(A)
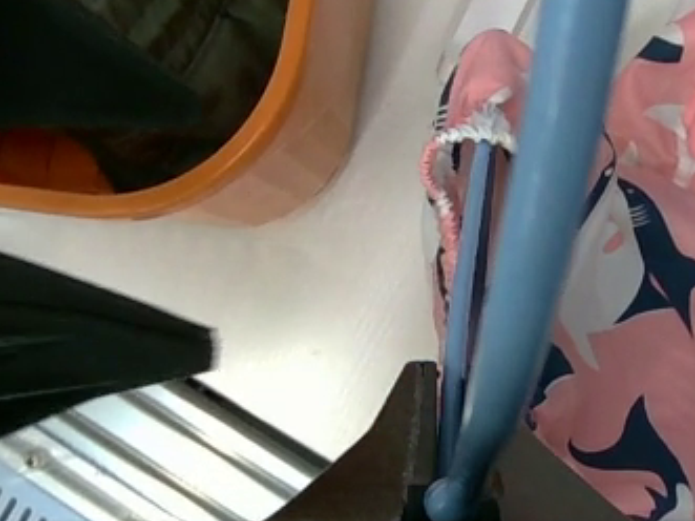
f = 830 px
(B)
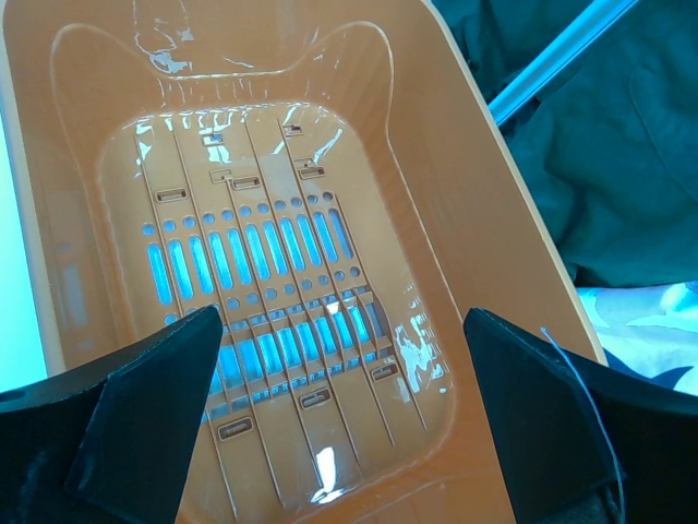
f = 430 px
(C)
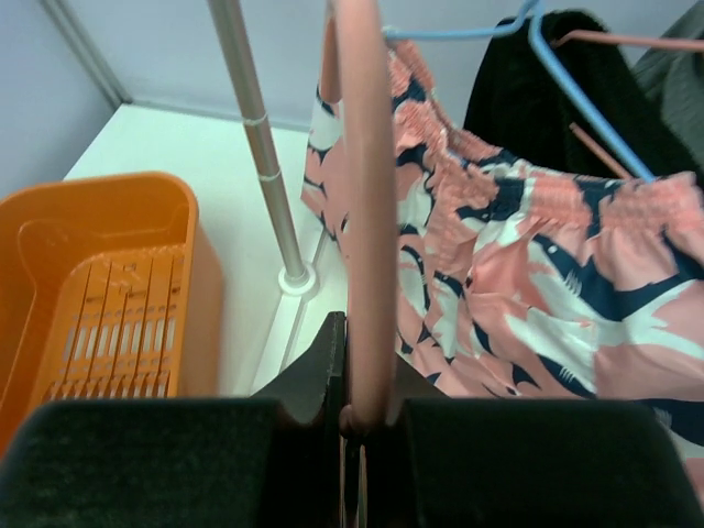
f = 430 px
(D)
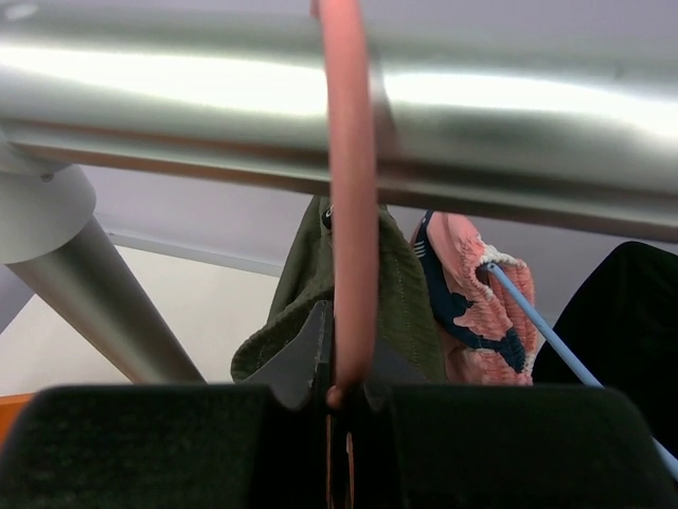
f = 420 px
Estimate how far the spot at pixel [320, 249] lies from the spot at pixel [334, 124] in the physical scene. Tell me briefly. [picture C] I get 25.8 centimeters.
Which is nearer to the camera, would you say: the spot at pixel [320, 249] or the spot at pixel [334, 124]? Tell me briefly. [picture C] The spot at pixel [334, 124].
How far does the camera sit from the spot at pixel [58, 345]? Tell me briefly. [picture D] 60.5 centimeters from the camera.
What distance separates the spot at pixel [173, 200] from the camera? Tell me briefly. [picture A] The camera is 31.7 centimeters from the spot at pixel [173, 200].
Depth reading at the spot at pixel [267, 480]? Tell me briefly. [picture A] 46.8 centimeters from the camera.
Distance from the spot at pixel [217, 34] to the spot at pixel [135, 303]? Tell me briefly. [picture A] Somewhere around 21.6 centimeters.
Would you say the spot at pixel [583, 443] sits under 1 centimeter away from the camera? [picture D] nope
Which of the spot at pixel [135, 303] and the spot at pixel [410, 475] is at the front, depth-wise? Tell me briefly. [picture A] The spot at pixel [410, 475] is closer to the camera.
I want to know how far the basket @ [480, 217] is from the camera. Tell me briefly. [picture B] I'd say 31.3 centimeters.
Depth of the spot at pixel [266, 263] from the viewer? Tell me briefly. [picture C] Somewhere near 65.4 centimeters.
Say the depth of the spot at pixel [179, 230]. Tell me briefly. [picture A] 49.5 centimeters from the camera.
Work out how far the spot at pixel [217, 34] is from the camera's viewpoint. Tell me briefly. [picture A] Roughly 38.1 centimeters.
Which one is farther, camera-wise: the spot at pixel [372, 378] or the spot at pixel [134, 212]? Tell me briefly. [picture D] That would be the spot at pixel [134, 212].
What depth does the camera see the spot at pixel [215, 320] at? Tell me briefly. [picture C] Estimated at 56.4 centimeters.
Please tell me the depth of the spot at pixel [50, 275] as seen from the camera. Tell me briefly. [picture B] It's roughly 18.5 centimeters from the lens.
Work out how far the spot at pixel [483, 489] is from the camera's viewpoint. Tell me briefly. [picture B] I'd say 26.7 centimeters.
